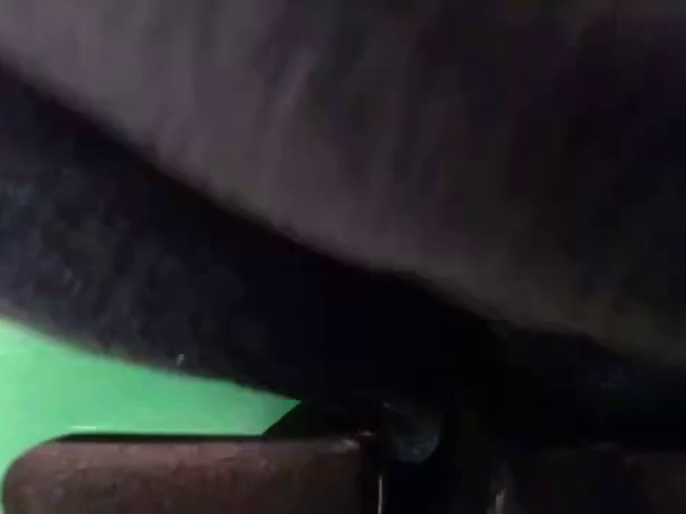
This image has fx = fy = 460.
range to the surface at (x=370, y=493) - 4cm
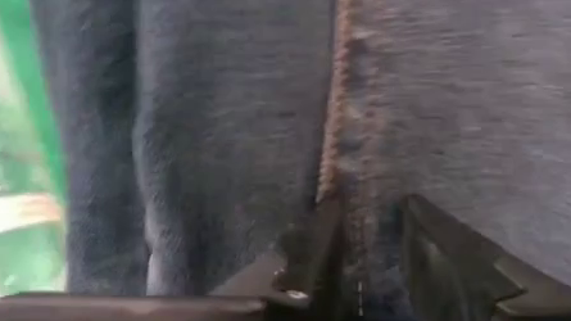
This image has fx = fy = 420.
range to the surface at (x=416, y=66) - 11cm
